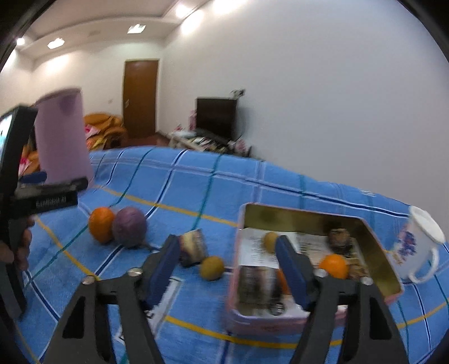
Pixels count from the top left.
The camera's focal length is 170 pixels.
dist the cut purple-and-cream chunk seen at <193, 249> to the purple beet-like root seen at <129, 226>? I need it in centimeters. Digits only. 7.7
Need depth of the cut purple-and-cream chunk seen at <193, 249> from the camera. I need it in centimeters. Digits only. 17.0
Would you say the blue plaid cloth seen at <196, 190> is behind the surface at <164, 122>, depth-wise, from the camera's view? no
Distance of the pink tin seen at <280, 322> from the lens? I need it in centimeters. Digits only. 9.3
